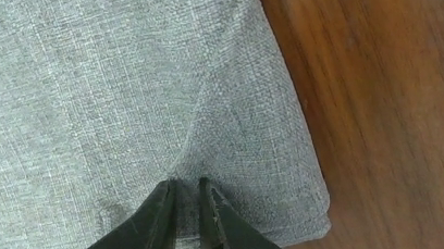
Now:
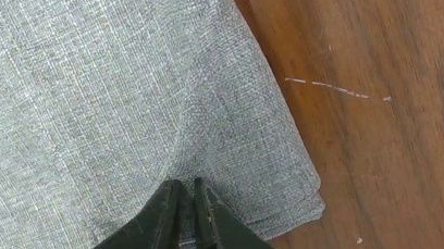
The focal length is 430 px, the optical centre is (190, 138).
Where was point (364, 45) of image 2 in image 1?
out of view
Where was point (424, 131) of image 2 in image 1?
out of view
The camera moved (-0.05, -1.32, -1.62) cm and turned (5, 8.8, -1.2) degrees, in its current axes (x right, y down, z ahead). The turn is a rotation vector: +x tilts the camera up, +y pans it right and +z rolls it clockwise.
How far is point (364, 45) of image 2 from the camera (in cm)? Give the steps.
Match in image 1: out of view, so can't triangulate
Depth ≈ 13.3 cm
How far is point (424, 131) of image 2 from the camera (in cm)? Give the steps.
Match in image 1: out of view, so can't triangulate
Depth ≈ 13.8 cm
